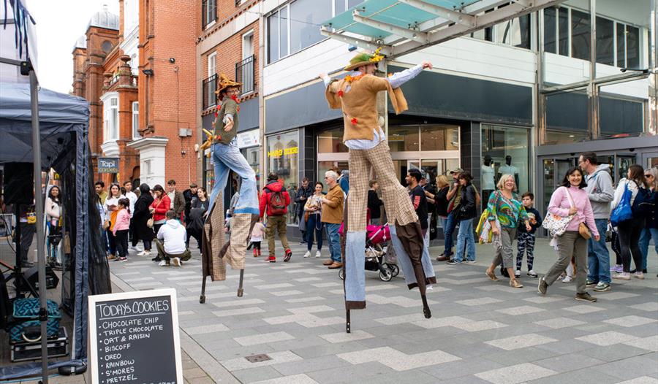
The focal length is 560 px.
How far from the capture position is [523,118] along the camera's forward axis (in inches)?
611

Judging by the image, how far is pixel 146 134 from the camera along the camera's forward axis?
24.0 m

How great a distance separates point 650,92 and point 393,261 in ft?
28.6

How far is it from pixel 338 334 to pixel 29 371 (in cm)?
259

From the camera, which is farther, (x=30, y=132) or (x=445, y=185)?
(x=445, y=185)

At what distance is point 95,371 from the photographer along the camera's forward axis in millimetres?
3203

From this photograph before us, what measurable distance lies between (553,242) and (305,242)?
26.9 feet

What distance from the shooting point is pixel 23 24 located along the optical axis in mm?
3395

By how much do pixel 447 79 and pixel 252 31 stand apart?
7809mm

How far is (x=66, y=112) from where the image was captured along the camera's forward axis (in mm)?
4586

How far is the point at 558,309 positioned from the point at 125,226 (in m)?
9.24

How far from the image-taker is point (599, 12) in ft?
49.9

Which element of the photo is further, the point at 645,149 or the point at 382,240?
the point at 645,149

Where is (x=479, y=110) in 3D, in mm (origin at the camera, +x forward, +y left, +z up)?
(14523, -3884, 2108)

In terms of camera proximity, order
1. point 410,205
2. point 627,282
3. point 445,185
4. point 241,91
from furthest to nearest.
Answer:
point 241,91
point 445,185
point 627,282
point 410,205

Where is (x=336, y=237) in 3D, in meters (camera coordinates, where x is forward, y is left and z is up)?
(10.35, -0.14, -0.84)

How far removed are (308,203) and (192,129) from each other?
13.2 meters

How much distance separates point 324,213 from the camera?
33.9ft

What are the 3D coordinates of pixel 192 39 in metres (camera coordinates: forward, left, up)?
(23.42, 5.68, 6.36)

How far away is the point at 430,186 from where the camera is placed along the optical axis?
13.1 m

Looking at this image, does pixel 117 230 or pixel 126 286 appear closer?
pixel 126 286

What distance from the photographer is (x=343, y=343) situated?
5.02 m

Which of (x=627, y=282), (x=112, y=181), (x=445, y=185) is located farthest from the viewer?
(x=112, y=181)
